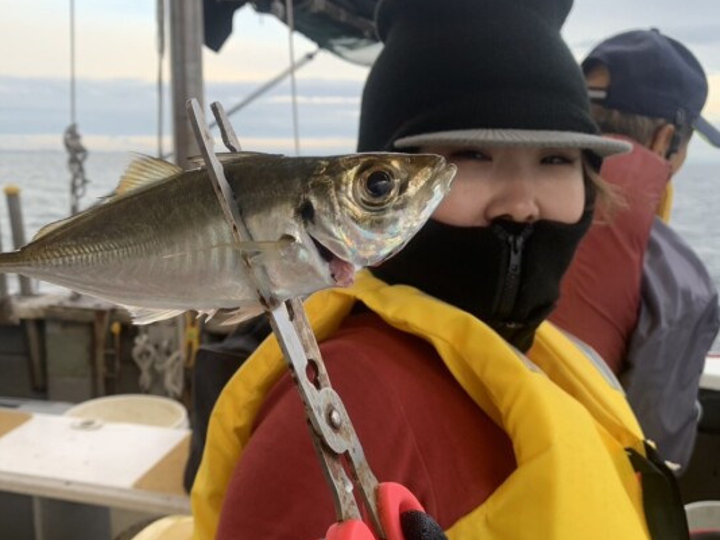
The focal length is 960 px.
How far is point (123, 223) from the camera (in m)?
0.421
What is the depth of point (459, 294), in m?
0.768
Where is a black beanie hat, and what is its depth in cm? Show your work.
Pixel: (476, 57)
Edge pixels: (379, 33), (584, 81)
Size in the image = sqrt((584 - 379)**2 + (81 - 33)**2) = 211 px
Actual size ~ 16.0 cm
Depth = focal length * actual size / size in the image = 960 * 16.0 / 211 = 72.8 cm
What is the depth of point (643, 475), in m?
0.838
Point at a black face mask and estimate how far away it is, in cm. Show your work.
Pixel: (491, 269)
Edge pixels: (375, 269), (564, 272)
Size in the image = sqrt((564 - 375)**2 + (272 - 269)**2) = 189 px
Actual size ~ 14.7 cm
Depth = focal length * actual size / size in the image = 960 * 14.7 / 189 = 74.7 cm
